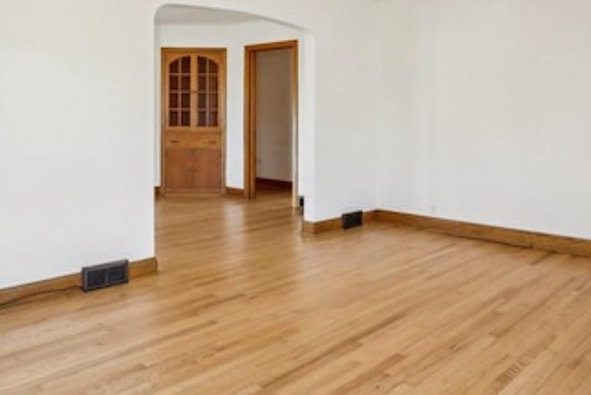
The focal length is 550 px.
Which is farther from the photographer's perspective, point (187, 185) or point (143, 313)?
point (187, 185)

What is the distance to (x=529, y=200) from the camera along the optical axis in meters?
5.96

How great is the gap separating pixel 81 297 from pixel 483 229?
4.27 metres

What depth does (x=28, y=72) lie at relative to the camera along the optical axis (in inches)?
143

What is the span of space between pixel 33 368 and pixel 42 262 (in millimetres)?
1157

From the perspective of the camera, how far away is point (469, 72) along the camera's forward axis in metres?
6.18

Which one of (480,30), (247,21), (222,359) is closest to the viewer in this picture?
(222,359)

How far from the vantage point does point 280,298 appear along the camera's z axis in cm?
412

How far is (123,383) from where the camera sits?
282cm

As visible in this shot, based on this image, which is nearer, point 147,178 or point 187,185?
point 147,178

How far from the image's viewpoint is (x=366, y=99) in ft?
21.9

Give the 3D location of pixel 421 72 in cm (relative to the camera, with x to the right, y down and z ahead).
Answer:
(149, -152, 652)

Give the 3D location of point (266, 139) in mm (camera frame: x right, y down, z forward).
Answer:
(-561, -1078, 9893)

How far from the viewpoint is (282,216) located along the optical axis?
23.5 feet

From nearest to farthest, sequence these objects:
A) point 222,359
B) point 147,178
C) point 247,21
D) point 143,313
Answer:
point 222,359, point 143,313, point 147,178, point 247,21

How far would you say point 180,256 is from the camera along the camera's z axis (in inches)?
203

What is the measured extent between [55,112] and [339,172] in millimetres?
3448

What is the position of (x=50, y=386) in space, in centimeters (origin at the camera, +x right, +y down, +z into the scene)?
(-122, 92, 276)

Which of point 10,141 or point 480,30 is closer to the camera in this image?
point 10,141

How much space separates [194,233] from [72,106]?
2.50m

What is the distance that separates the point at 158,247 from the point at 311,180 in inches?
72.3

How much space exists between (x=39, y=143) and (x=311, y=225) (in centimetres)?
321

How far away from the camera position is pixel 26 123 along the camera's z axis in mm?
3676
